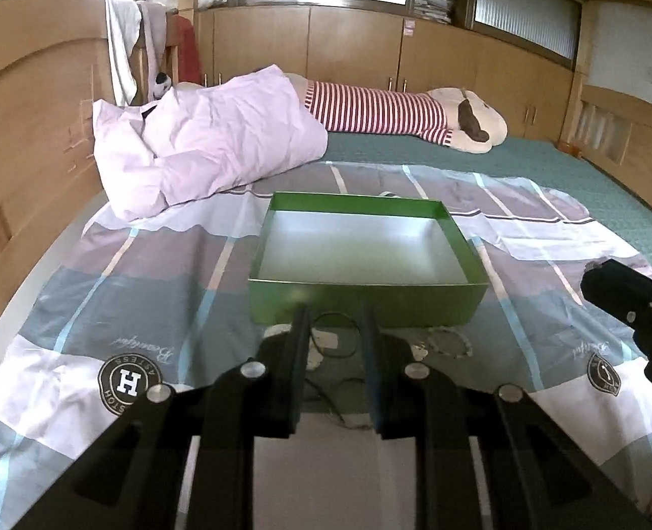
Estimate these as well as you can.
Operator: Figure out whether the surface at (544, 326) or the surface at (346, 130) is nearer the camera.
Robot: the surface at (544, 326)
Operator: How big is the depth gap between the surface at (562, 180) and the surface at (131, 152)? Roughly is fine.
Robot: roughly 367 mm
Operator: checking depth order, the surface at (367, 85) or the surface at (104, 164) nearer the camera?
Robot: the surface at (104, 164)
